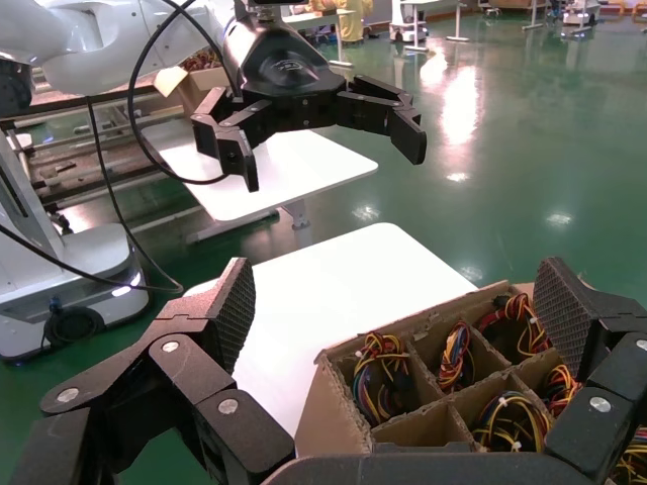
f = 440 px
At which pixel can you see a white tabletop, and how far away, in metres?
(x=338, y=282), 1.0 m

